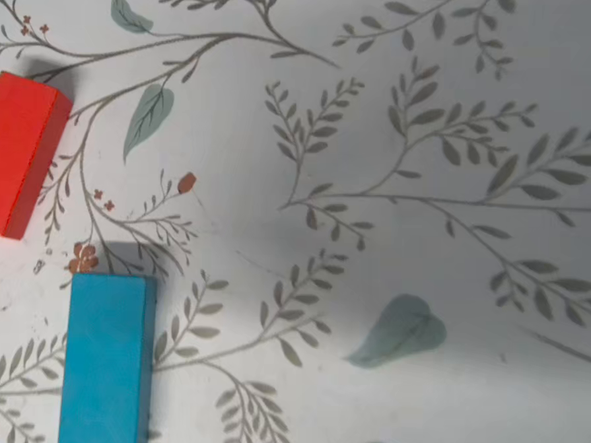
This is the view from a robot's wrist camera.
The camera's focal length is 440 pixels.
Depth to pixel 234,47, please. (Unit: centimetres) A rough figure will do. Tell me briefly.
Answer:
18 cm.
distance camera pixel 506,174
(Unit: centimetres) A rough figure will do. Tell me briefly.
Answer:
Pixel 506,174 sits about 17 cm away.
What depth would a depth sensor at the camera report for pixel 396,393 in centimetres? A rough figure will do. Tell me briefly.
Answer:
Maybe 16 cm.
